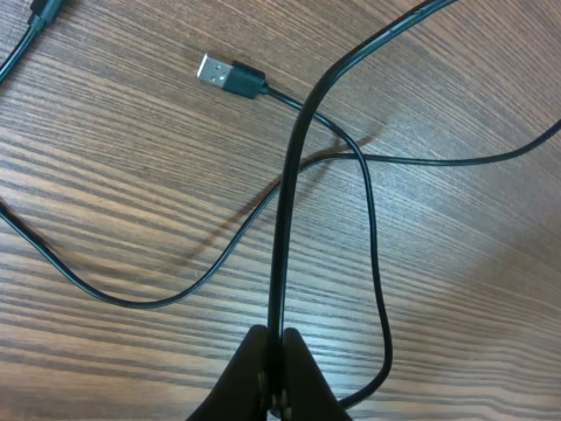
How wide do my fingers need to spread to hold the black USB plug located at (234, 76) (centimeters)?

1.4

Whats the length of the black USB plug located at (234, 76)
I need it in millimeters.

32

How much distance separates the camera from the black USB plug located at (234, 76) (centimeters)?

17.3

